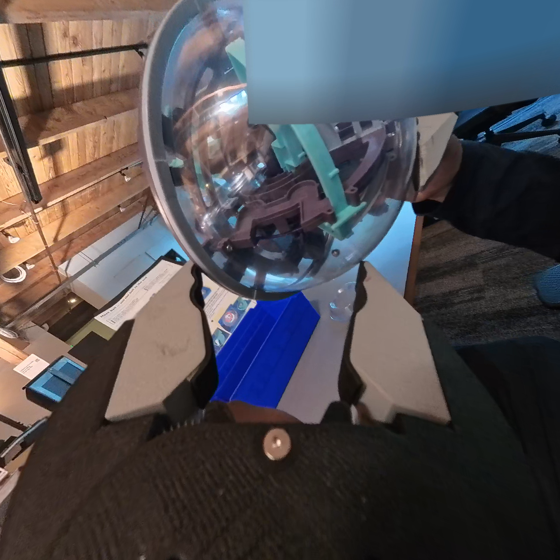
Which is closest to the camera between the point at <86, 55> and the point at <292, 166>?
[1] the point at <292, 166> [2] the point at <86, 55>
[1]
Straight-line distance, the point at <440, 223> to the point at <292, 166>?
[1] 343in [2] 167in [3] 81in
[3]
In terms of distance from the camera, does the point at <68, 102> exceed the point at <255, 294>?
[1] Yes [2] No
[1]
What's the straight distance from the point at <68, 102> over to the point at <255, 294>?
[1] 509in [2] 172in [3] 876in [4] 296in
[2]
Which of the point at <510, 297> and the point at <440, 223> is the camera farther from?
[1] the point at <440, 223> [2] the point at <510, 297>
[1]
